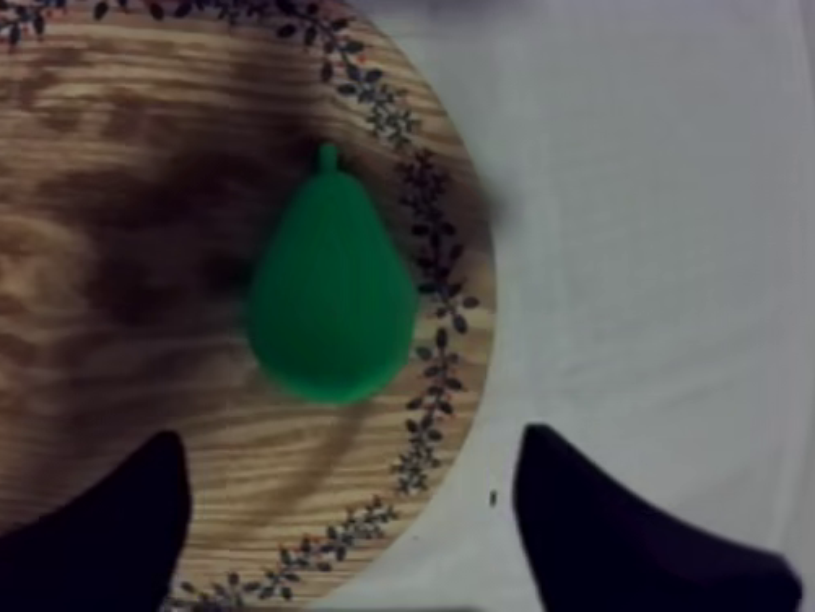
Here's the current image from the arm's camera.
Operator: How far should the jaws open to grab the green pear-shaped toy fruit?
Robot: About 2.1 inches.
